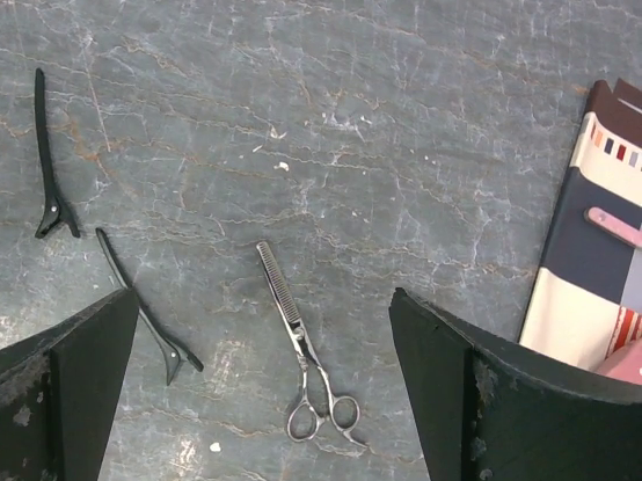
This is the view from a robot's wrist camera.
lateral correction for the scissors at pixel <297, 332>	right
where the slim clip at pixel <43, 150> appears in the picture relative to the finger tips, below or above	above
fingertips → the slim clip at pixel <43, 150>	22.2 cm
